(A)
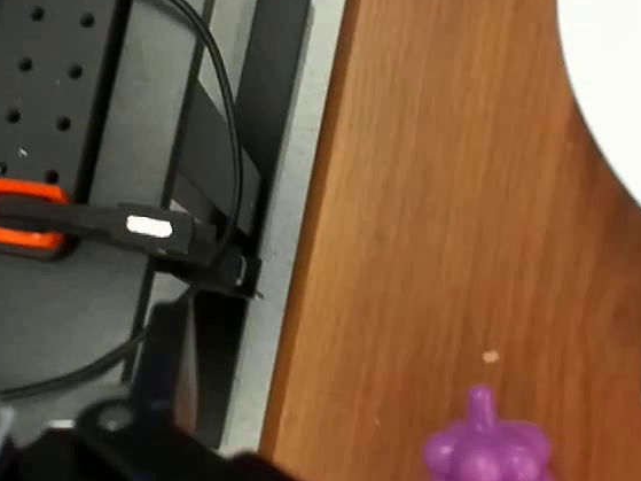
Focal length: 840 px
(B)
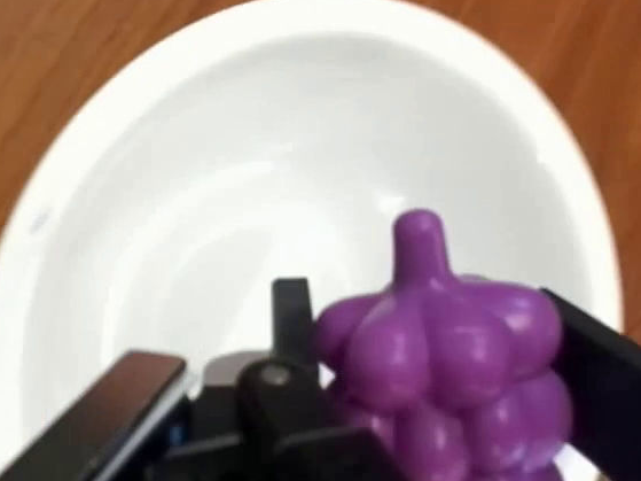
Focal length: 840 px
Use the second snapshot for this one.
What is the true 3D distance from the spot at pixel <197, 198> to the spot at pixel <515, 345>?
About 14.9 cm
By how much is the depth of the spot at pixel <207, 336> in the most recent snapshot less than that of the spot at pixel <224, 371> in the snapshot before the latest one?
73.3 cm
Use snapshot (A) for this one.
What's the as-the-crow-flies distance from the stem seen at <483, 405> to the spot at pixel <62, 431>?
About 19.4 cm
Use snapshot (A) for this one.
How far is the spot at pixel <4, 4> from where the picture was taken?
About 38.8 cm
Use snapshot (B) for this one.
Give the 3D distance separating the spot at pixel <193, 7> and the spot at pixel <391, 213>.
About 10.2 cm
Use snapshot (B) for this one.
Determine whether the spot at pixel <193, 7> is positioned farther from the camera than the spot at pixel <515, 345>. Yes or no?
Yes
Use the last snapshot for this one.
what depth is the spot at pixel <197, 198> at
About 26.8 cm
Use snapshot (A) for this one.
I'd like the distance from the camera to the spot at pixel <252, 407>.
About 102.9 cm
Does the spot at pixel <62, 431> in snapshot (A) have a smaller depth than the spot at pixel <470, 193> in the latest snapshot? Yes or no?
Yes
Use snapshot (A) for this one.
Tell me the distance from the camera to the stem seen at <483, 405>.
About 28.5 cm
